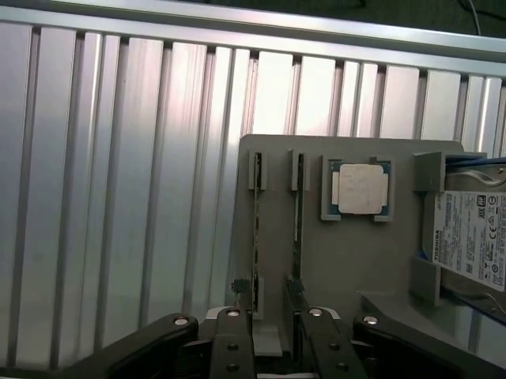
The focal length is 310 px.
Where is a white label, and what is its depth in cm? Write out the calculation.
Position in the image: (470, 219)
Endpoints: (468, 277), (470, 192)
Size in pixels = sqrt((470 - 468)**2 + (277 - 192)**2) = 85 px
Physical size ~ 6.1 cm
Distance from the camera = focal length * physical size / size in pixels = 310 * 6.1 / 85 = 22.2 cm
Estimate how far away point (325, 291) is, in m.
0.281
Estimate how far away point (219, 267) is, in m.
0.289
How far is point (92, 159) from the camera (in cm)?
28.6
